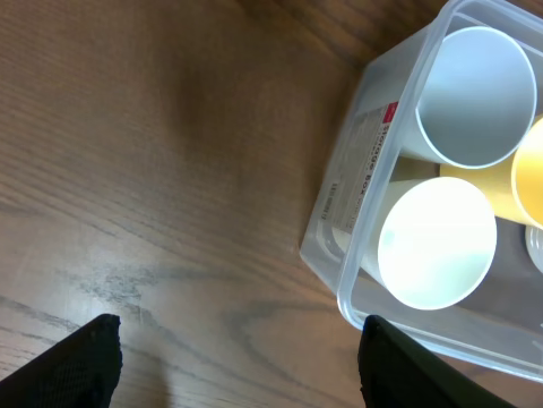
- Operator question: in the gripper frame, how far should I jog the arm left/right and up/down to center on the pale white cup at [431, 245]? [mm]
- right by 115 mm, down by 42 mm
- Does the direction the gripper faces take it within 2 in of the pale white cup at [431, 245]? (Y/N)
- N
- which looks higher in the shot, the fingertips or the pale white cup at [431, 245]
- the pale white cup at [431, 245]
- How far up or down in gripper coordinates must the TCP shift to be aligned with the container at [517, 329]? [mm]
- down by 175 mm
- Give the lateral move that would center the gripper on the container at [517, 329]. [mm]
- right by 259 mm
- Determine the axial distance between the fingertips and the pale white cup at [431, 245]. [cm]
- 11.1 cm
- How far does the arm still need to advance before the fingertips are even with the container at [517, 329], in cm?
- 17.9 cm
